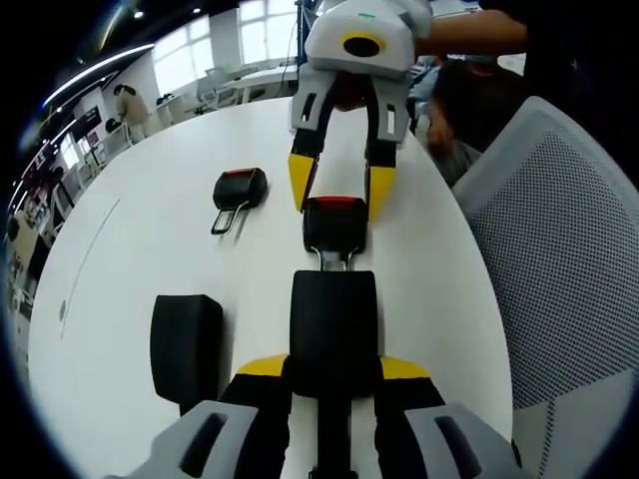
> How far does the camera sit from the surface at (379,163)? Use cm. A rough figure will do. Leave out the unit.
16
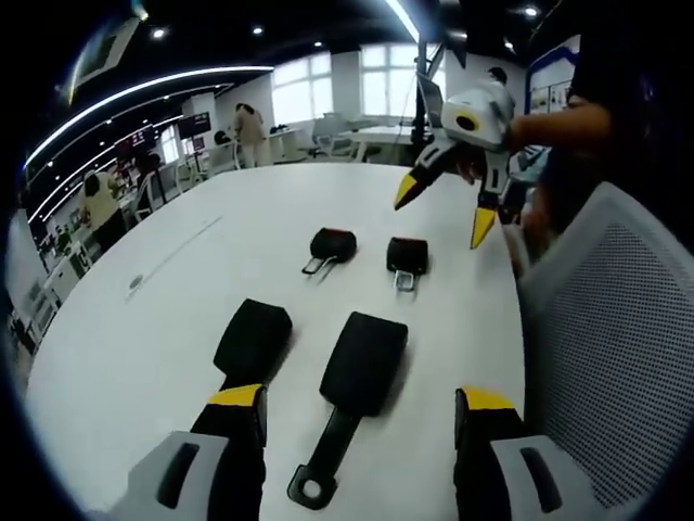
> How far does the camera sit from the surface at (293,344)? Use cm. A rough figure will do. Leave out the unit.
21
